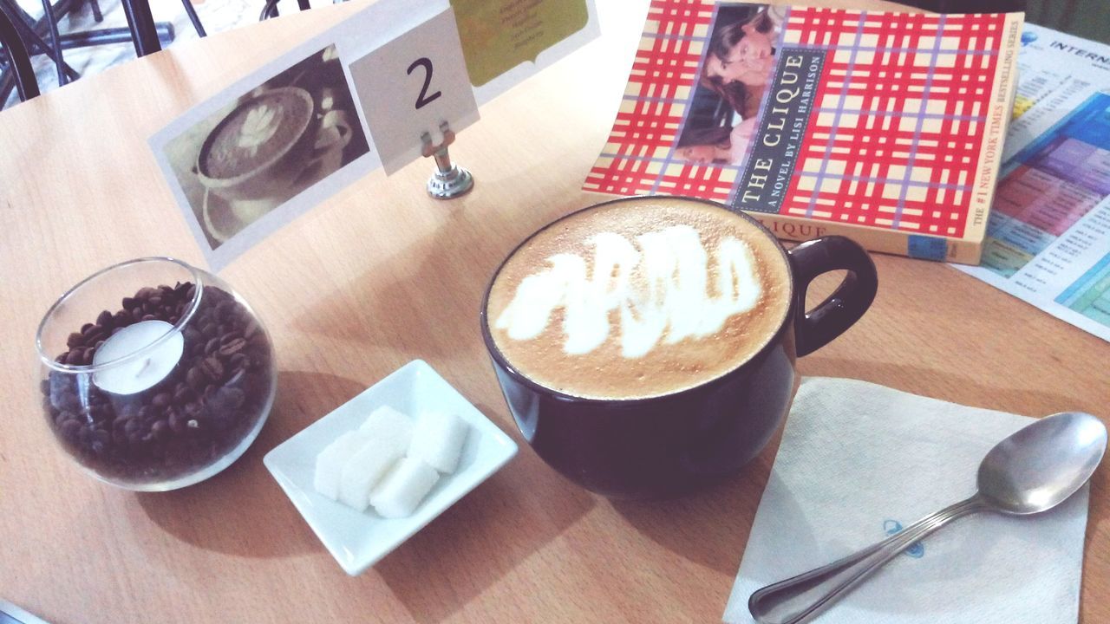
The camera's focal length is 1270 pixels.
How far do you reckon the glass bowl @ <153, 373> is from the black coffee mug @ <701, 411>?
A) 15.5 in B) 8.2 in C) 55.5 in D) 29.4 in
B
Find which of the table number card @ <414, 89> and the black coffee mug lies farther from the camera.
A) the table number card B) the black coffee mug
A
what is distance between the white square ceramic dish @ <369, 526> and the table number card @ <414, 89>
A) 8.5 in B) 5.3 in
A
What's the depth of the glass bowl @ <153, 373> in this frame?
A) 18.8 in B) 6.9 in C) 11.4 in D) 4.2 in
A
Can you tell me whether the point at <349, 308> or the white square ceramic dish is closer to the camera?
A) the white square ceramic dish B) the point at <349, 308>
A
